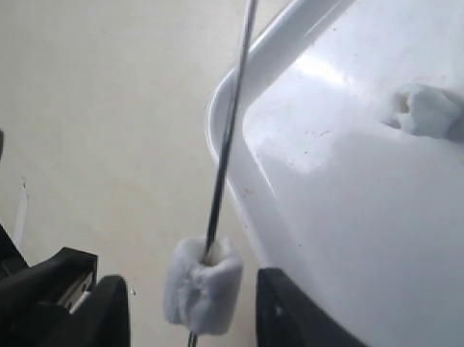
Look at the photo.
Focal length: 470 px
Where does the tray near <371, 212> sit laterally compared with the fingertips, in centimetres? Roughly 7.5 cm to the right.
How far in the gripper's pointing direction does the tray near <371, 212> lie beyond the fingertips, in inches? Something like 3.0 in.
